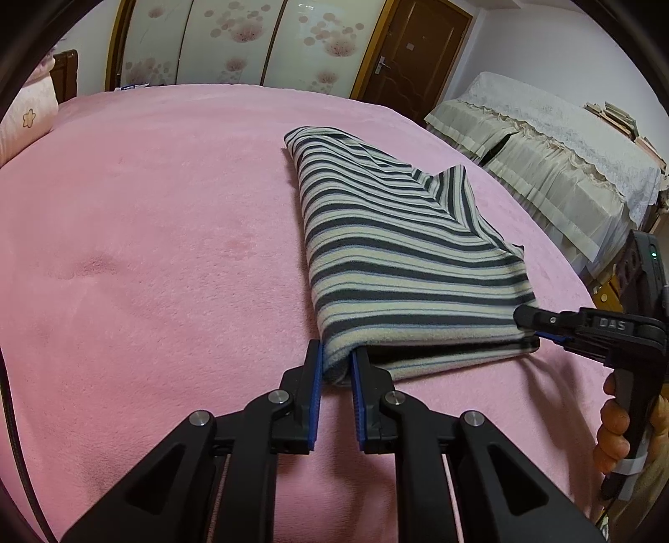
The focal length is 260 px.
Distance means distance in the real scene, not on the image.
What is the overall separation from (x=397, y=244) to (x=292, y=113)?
1.939 feet

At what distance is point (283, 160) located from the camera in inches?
11.65

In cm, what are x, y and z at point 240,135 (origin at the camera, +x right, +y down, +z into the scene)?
(-15.2, -24.2, 34.8)

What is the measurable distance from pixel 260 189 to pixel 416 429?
0.234 meters

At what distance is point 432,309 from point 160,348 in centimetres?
14.7

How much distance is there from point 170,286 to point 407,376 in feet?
0.481

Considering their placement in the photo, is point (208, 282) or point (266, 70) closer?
point (208, 282)

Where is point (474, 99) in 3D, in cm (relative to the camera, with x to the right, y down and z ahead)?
(99.2, -130.0, 126.0)

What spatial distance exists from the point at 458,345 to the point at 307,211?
0.458 ft

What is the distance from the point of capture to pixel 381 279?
138mm

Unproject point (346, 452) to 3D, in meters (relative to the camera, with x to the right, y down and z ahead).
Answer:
(0.006, 0.078, 0.100)

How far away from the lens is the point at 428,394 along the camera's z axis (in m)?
0.131

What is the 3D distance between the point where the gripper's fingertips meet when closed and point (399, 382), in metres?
0.042

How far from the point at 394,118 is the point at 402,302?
3.577 ft

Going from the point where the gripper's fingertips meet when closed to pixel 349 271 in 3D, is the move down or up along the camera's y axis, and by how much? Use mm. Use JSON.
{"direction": "up", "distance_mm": 41}

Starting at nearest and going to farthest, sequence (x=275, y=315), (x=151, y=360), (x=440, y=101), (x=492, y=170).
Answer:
(x=151, y=360) → (x=275, y=315) → (x=492, y=170) → (x=440, y=101)

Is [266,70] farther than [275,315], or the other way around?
[266,70]

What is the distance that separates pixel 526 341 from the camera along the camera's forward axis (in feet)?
0.577

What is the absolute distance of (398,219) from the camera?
0.193 m

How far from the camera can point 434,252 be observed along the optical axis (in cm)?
17.9

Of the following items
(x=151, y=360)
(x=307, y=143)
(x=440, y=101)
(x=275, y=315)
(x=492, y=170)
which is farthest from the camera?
(x=440, y=101)

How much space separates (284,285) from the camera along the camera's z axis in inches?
6.20

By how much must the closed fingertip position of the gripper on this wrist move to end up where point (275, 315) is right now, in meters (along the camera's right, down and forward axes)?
(-0.032, -0.017, 0.011)

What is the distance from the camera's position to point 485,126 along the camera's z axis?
1.114m

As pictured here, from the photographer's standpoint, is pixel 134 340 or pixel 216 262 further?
pixel 216 262

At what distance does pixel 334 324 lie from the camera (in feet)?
0.379

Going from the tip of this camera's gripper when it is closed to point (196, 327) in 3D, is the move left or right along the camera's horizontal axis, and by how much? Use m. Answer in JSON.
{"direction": "left", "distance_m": 0.072}
